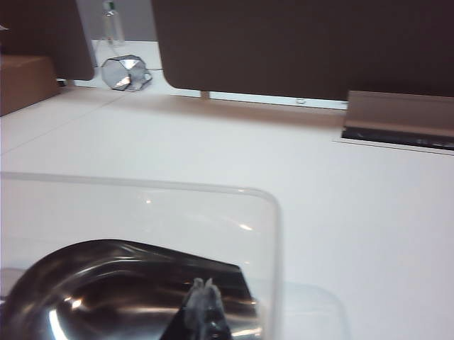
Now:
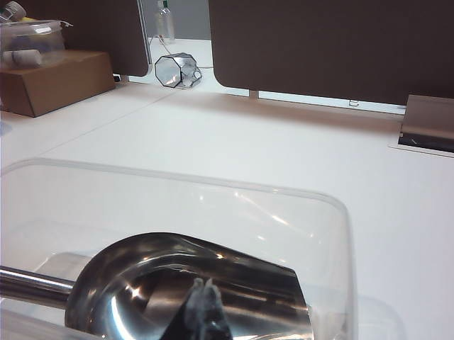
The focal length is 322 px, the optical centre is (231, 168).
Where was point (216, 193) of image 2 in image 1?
[164, 196]
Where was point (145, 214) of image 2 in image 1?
[87, 222]
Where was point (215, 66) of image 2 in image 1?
[164, 68]
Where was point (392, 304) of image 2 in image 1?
[333, 291]
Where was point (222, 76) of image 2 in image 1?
[171, 77]
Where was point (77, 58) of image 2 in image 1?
[15, 63]
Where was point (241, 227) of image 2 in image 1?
[189, 228]
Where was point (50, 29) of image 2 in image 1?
out of view
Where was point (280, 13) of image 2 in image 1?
[224, 13]
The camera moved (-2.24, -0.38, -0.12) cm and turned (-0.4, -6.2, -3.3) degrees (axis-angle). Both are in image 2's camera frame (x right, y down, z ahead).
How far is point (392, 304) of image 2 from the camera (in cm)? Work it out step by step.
Same point in image 1: (333, 291)
Lens distortion: small
With the camera's turn undone = (333, 291) rotated by (0.4, 6.2, 3.3) degrees = (365, 300)
Parallax in x = 365 − 392 = -27 px
Pixels from centre = 365 − 231 = 134 px
Depth = (focal length × move right − pixels from centre × move ahead) / parallax = (322 × (-2.24) − 134 × (-0.12)) / (-27) = (-721.28 − (-16.08)) / (-27) = -705.2 / (-27) = 26.1 cm
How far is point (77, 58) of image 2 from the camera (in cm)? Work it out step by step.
Same point in image 1: (15, 63)
Lens distortion: small
With the camera's turn undone = (15, 63) rotated by (0.4, 6.2, 3.3) degrees = (68, 56)
Parallax in x = 68 − 77 = -9 px, too small to triangulate
Estimated depth ≈ 76.6 cm
